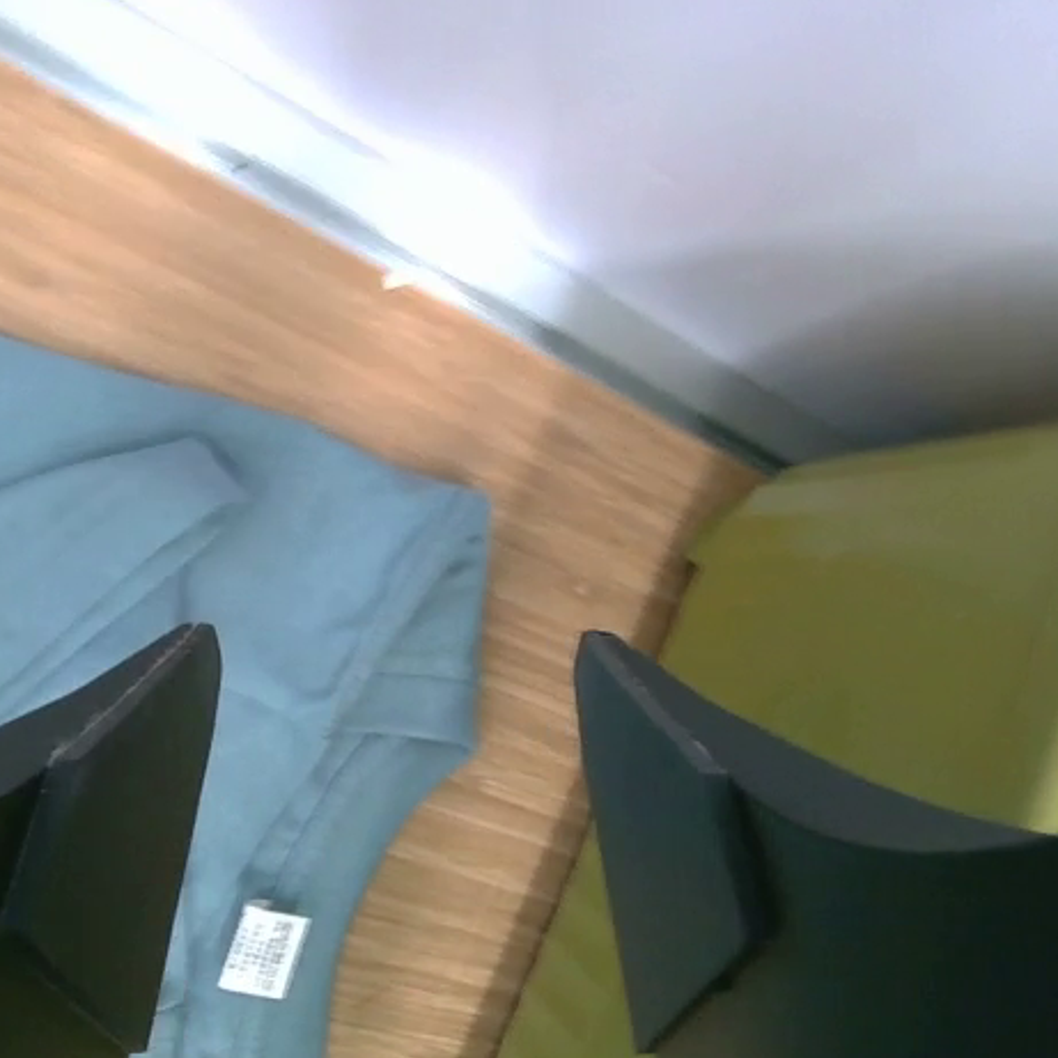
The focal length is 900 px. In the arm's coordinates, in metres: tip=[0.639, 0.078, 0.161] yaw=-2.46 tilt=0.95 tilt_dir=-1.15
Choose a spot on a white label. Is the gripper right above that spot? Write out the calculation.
White label: pixel (269, 948)
Going straight down, the gripper lands at: (248, 609)
Gap right in the image ≈ 0.008 m
Gap up in the image ≈ -0.104 m
Image right, in the arm's axes = (cos(yaw), sin(yaw)) = (cos(-2.46), sin(-2.46)) = (-0.777, -0.630)
Image up, in the arm's axes = (-sin(yaw), cos(yaw)) = (0.630, -0.777)
Move = gap right × image right + gap up × image up = 0.008 × (-0.777, -0.630) + (-0.104) × (0.630, -0.777) = (-0.072, 0.076) m
Target = tip + move = (0.639, 0.078) + (-0.072, 0.076) = (0.567, 0.154) m
Length of the move = √((-0.072)² + 0.076²) = 0.105 m
Lined up (within 0.02 m)? 0.105 ≥ 0.02, so no
